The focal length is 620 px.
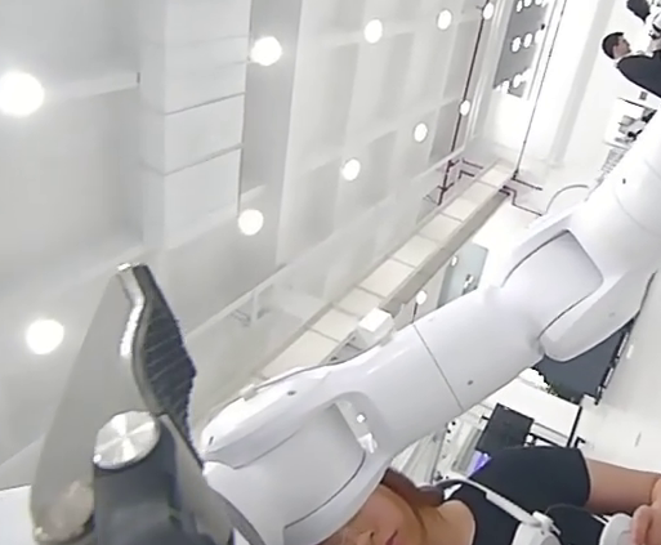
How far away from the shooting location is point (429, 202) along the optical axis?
257.18 inches

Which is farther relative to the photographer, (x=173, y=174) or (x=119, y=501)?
(x=173, y=174)

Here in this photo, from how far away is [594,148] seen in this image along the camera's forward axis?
5269 mm

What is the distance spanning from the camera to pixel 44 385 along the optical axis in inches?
185.08

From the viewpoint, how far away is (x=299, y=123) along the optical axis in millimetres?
5086

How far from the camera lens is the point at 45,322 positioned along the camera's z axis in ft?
14.92

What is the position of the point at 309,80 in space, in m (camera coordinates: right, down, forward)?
(-0.167, -1.519, 4.966)

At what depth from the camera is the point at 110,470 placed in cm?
8.5

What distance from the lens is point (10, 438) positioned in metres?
4.65

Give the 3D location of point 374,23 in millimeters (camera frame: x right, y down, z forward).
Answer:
(334, -2074, 5070)

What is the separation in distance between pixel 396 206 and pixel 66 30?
10.545ft

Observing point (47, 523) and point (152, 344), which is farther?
point (152, 344)

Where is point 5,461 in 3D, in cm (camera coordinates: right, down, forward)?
(-206.4, 121.7, 467.1)

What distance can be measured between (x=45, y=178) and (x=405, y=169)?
3113mm

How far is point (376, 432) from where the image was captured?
51.8cm

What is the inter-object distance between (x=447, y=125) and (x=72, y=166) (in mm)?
3454

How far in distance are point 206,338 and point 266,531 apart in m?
4.92

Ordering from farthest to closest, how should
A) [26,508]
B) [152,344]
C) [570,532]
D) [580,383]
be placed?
[580,383], [570,532], [26,508], [152,344]

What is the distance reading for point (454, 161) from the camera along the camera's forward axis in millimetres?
6392

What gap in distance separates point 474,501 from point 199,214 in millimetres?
4243

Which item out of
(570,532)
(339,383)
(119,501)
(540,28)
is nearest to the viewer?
(119,501)

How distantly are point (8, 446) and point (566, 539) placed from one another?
4550 mm

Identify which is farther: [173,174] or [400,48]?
[400,48]
